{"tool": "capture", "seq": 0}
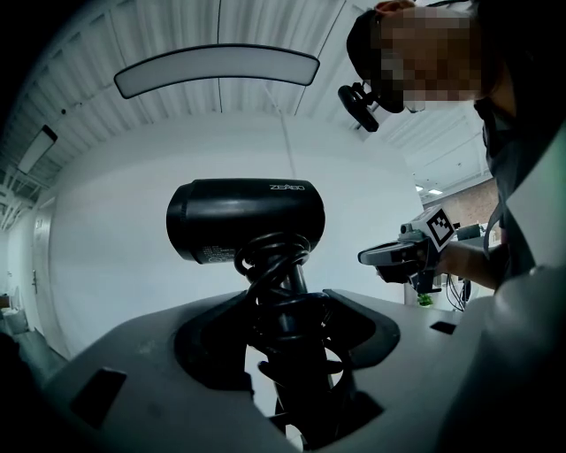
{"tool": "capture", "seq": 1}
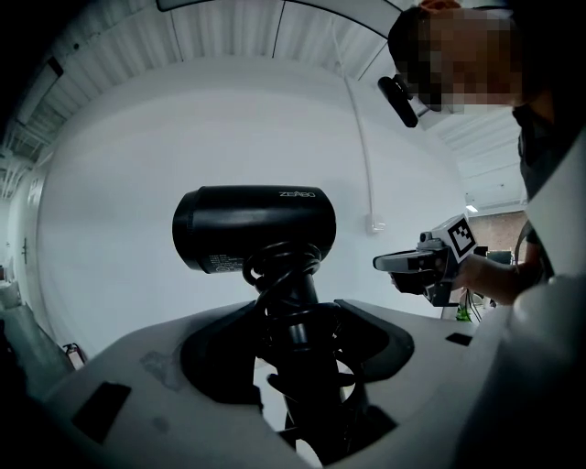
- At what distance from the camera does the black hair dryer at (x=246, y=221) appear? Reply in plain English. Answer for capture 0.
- The black hair dryer at (x=246, y=221) sits 10.3 cm from the camera.
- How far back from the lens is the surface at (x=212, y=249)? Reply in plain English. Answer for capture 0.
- The camera's distance to the surface at (x=212, y=249) comes out to 10.5 cm.
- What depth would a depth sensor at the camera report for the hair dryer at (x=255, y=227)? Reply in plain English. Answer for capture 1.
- The distance from the camera to the hair dryer at (x=255, y=227) is 10.1 cm.
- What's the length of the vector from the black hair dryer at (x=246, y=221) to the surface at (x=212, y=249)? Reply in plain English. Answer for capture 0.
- The distance of the black hair dryer at (x=246, y=221) from the surface at (x=212, y=249) is about 3.9 cm.
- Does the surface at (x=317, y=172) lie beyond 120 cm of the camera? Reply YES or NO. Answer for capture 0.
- NO
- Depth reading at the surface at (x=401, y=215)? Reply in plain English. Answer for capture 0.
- The surface at (x=401, y=215) lies at roughly 113.3 cm from the camera.
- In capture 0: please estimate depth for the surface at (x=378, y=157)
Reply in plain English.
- The surface at (x=378, y=157) sits 124.8 cm from the camera.
